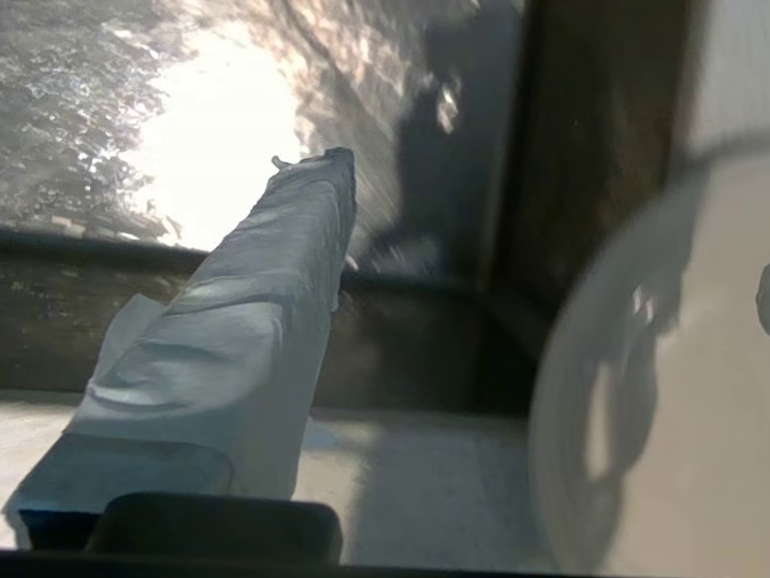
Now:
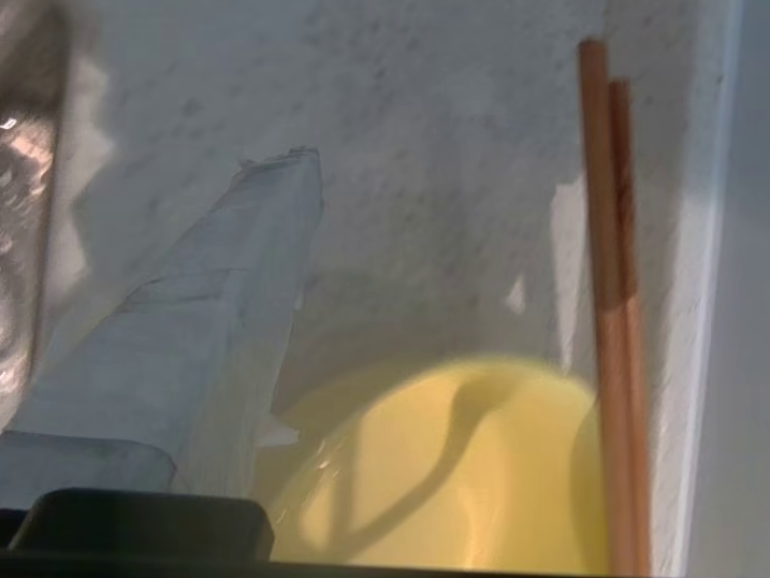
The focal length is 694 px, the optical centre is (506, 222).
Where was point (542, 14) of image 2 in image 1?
out of view
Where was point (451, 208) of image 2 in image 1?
out of view
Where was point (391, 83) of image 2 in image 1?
out of view
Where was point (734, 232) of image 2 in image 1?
out of view
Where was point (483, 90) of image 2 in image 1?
out of view
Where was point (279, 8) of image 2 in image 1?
out of view
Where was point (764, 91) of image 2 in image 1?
out of view
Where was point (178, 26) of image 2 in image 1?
out of view
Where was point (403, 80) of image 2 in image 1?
out of view
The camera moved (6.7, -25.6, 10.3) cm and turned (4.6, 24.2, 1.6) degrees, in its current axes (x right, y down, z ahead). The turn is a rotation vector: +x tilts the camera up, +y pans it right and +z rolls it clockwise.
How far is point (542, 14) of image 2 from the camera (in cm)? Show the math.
In image 1: out of view, so can't triangulate
Depth ≈ 24.7 cm
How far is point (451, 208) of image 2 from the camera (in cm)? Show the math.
In image 1: out of view, so can't triangulate
Depth ≈ 22.4 cm
